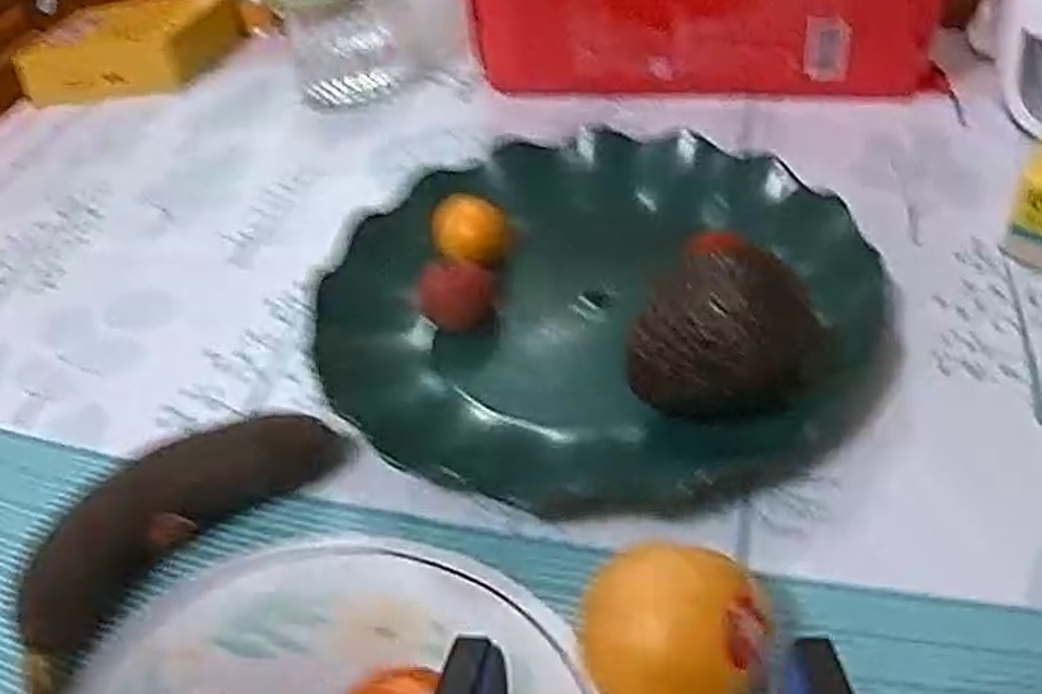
<question>Sweeping your eyes across the image from left to right, which do you reach first, the small orange fruit at (472, 226) or the dark avocado?</question>
<answer>the small orange fruit</answer>
<question>Dragging the dark avocado to the left in the image: toward the centre or away from the centre?</question>
<answer>toward the centre</answer>
